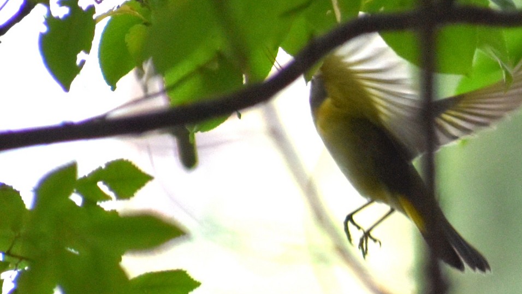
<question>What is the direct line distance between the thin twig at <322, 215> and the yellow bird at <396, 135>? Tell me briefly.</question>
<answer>Approximately 9.1 cm.</answer>
